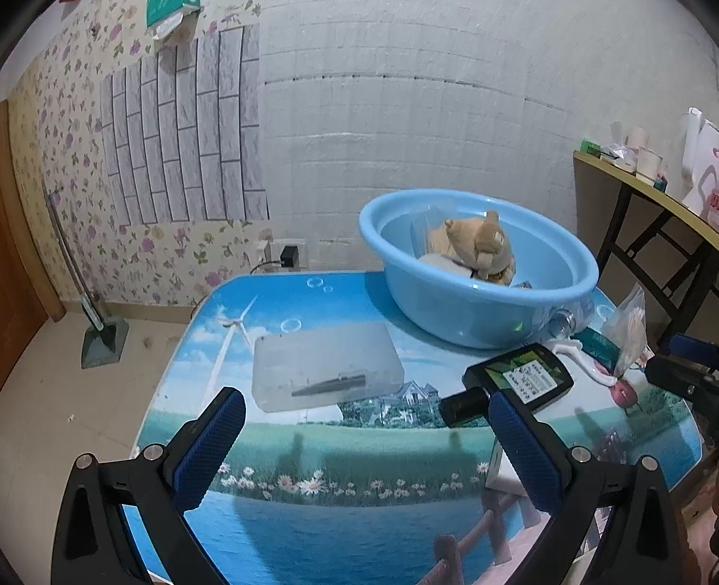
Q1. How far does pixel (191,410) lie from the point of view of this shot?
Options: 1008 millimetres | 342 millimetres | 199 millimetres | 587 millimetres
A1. 199 millimetres

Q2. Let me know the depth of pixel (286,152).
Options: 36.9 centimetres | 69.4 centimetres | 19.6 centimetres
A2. 69.4 centimetres

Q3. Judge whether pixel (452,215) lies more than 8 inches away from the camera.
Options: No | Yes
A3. Yes

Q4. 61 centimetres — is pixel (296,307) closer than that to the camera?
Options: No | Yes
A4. Yes

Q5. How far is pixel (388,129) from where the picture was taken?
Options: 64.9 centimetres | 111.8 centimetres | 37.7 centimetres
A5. 64.9 centimetres

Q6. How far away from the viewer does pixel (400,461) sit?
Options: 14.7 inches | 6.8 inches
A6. 6.8 inches

